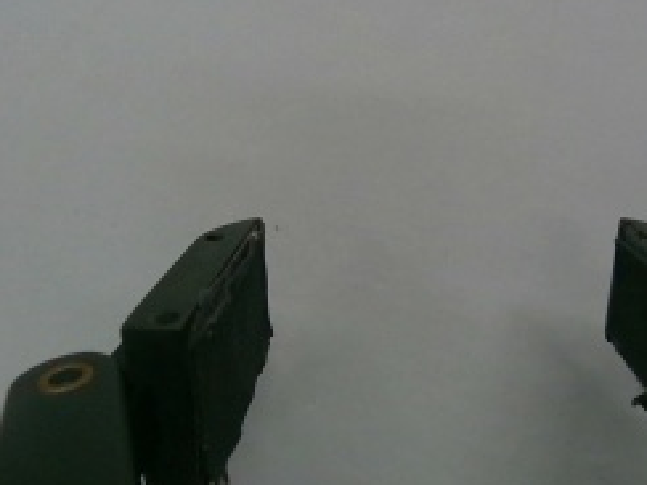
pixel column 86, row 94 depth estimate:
15.9 centimeters
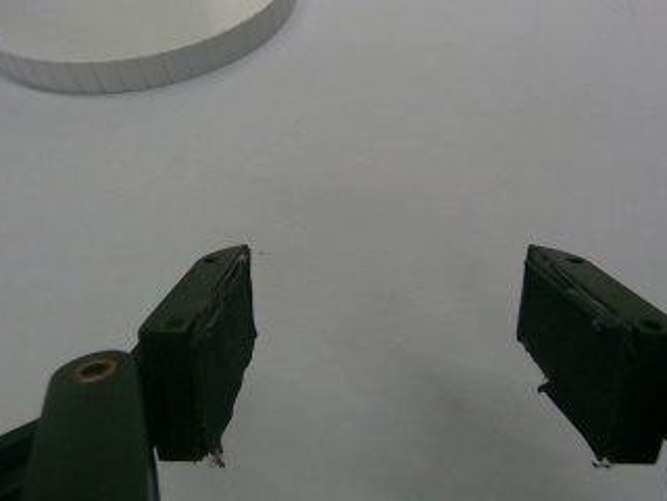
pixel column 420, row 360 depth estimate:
13.5 centimeters
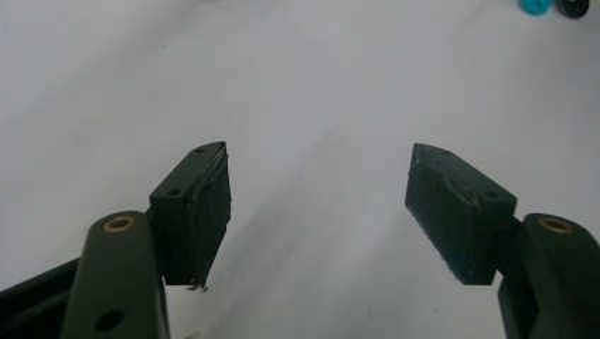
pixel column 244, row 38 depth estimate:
18.3 centimeters
